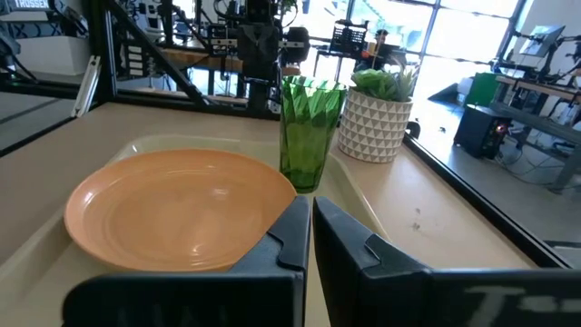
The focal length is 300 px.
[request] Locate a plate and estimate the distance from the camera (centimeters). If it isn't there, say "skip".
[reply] (177, 208), 37.0 centimeters
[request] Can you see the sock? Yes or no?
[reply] no
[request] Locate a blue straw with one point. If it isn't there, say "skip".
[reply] skip
